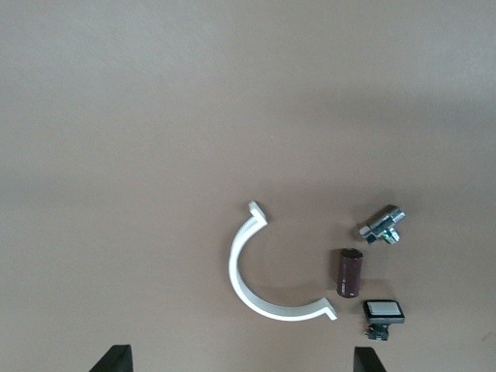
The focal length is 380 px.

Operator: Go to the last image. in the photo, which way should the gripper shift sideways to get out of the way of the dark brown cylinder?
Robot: left
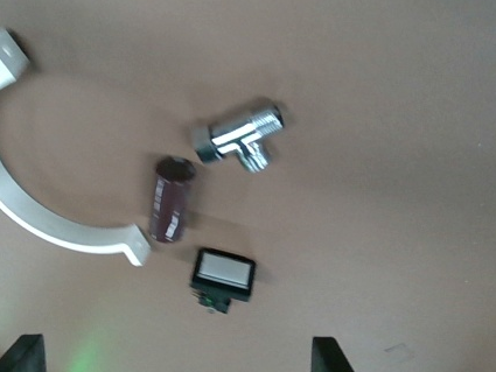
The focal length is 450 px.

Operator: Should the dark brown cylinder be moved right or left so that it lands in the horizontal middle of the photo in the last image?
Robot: right
